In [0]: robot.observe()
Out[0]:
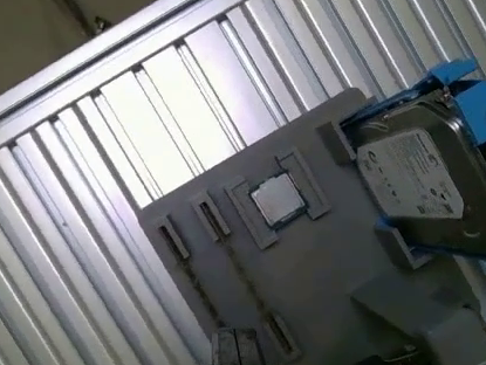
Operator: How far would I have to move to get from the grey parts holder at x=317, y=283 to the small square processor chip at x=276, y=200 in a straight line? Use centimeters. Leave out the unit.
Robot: 7.6
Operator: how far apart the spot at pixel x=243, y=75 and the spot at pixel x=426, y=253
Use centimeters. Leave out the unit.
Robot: 19.4
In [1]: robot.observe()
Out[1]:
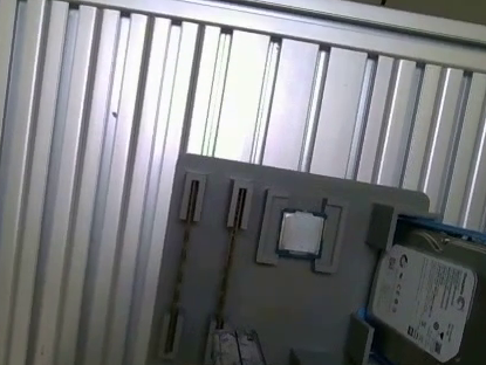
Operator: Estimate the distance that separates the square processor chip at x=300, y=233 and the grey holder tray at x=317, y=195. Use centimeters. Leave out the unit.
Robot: 3.4
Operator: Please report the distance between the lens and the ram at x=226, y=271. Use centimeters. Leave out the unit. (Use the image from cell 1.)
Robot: 36.2
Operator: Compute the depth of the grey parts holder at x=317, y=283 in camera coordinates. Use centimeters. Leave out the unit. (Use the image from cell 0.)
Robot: 37.3
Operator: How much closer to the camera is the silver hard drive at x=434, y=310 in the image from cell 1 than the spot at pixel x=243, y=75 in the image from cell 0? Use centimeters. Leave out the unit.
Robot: 8.6
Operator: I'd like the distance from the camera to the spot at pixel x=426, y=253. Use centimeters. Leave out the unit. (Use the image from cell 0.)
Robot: 34.4
